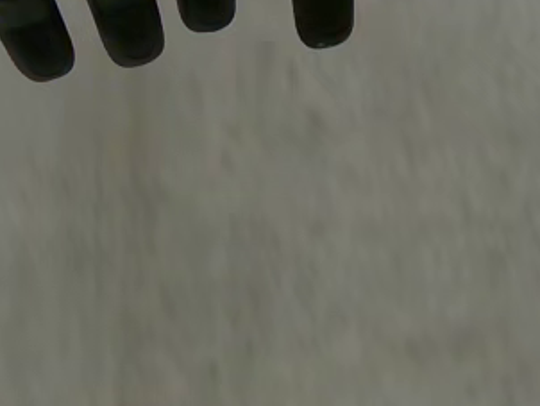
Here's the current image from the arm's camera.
1. What's the z-distance of point (372, 140) from the camera?
0.747 metres.
2. What's the z-distance of point (176, 118) from the camera?
0.665 metres.
3. What's the z-distance of point (342, 170) from the camera?
0.732 metres.
4. What's the z-distance of point (154, 167) from the camera?
0.655 metres.
5. What's the z-distance of point (354, 260) from the camera?
0.732 metres.
6. What's the z-distance of point (38, 272) from the camera?
0.611 metres.
7. How far is point (510, 313) from me, looking through this camera?
0.810 metres.
8. Determine the distance from point (372, 140) to point (154, 167).
0.235 metres.
